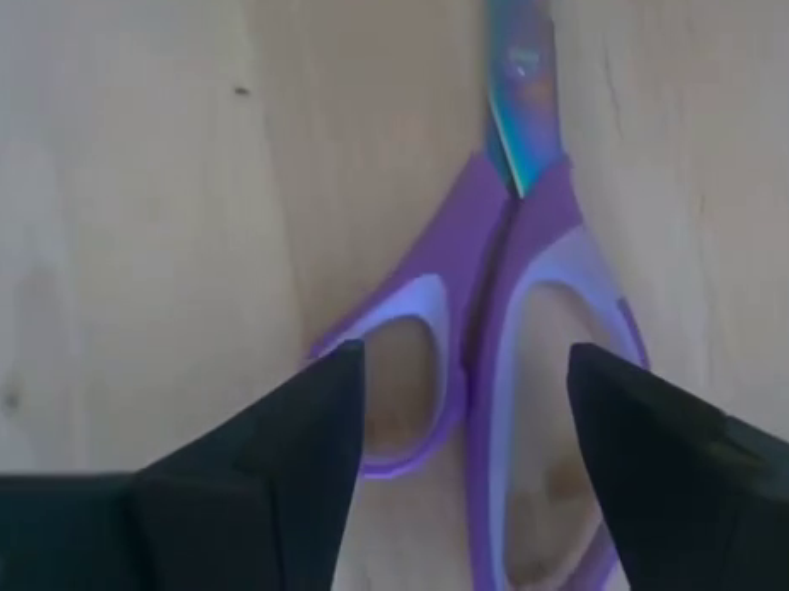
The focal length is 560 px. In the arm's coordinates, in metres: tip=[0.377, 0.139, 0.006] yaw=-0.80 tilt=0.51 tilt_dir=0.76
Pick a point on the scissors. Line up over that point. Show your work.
Scissors: pixel (505, 242)
Spot straight below the gripper: (466, 375)
Offset right in the picture ≈ 0.009 m
Offset up in the picture ≈ 0.028 m
Picture right, in the arm's axes = (cos(yaw), sin(yaw)) = (cos(-0.80), sin(-0.80)) = (0.697, -0.717)
Picture up, in the arm's axes = (-sin(yaw), cos(yaw)) = (0.717, 0.697)
Move = offset right * picture right + offset up * picture up = 0.009 * (0.697, -0.717) + 0.028 * (0.717, 0.697) = (0.026, 0.013) m
Goal = tip + move = (0.377, 0.139) + (0.026, 0.013) = (0.403, 0.152) m
Distance to move = sqrt(0.026^2 + 0.013^2) = 0.029 m
Lined up before the move (within 0.02 m)? 0.029 >= 0.02, so no
